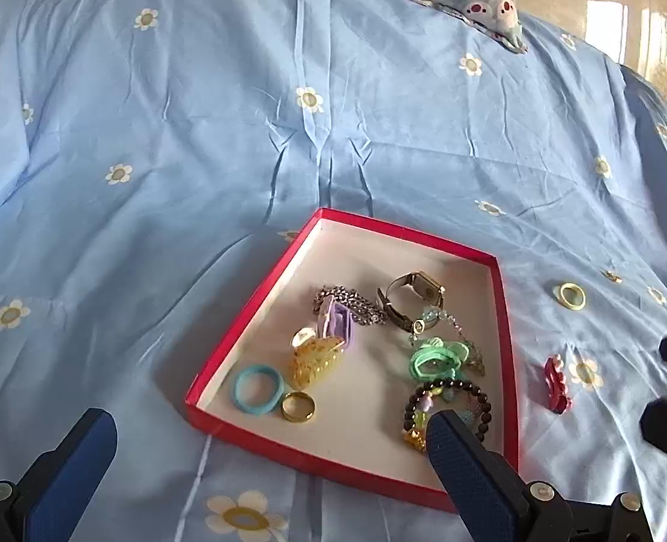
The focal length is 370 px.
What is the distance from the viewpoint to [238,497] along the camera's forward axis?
0.177 meters

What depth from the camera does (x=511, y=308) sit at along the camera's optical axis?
1.189 ft

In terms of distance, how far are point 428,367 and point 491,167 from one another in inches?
17.70

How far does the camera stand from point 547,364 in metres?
0.292

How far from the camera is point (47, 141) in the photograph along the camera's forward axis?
1.687ft

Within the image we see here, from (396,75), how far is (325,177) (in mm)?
236

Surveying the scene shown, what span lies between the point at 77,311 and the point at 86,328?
0.099 feet

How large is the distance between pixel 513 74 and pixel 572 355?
54.7 centimetres

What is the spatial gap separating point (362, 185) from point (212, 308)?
1.093 feet

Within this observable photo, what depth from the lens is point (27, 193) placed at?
470 millimetres

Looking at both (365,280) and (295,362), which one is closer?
(295,362)

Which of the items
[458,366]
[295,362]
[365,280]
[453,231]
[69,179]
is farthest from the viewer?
[69,179]

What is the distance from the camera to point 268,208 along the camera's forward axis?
497mm

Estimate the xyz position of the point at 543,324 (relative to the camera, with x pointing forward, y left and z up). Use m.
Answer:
(0.346, -0.226, -0.050)

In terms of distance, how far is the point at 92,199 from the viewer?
0.461 metres

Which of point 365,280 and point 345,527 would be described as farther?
point 365,280

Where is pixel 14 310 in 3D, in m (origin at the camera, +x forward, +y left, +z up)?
(0.278, 0.328, -0.033)

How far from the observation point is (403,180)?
0.559 meters

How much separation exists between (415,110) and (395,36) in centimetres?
14.4

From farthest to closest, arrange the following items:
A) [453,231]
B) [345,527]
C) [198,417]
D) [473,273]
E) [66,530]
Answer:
[453,231]
[473,273]
[198,417]
[345,527]
[66,530]

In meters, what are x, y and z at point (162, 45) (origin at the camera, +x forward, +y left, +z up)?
(0.498, 0.267, 0.395)

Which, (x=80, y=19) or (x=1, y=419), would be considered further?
(x=80, y=19)

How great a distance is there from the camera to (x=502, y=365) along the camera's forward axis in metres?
0.278
